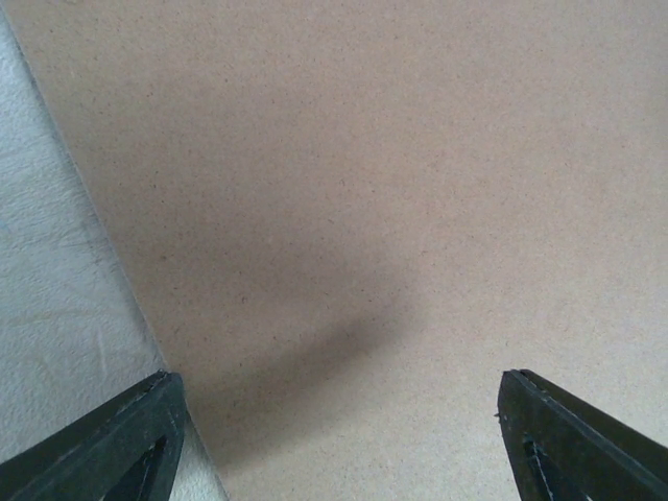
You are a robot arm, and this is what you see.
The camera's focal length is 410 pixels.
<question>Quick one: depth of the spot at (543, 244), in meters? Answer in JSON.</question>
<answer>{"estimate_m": 0.151}</answer>
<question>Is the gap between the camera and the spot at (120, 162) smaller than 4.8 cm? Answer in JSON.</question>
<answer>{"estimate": false}</answer>
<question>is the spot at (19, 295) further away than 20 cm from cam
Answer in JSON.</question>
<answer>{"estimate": false}</answer>
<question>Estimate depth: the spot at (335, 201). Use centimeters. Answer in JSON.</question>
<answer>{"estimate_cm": 11.7}</answer>
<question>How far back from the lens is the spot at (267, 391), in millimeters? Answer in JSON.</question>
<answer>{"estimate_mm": 105}</answer>
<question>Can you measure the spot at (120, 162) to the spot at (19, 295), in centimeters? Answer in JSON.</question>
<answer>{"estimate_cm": 3.6}</answer>
